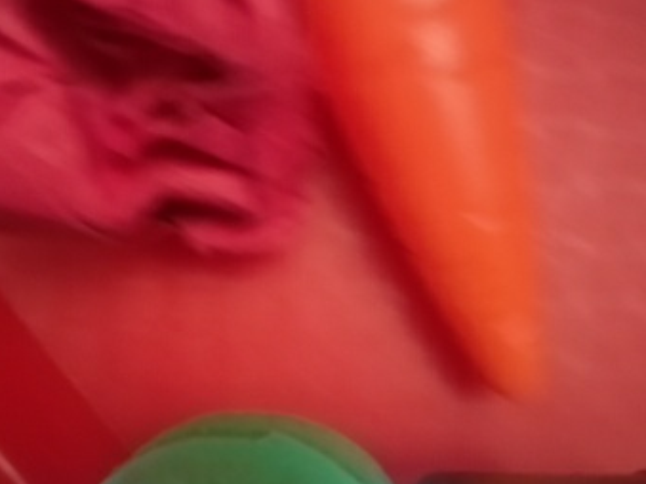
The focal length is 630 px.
What's the range from the camera to point (302, 349) in centimetres? Digits only. Answer: 9
Would you say point (414, 345) lies more than 20 centimetres from where the camera is? (yes/no) Answer: No.
Based on this photo, what's the distance between point (559, 159) and point (395, 446) in centimetres? Digits only. Answer: 5
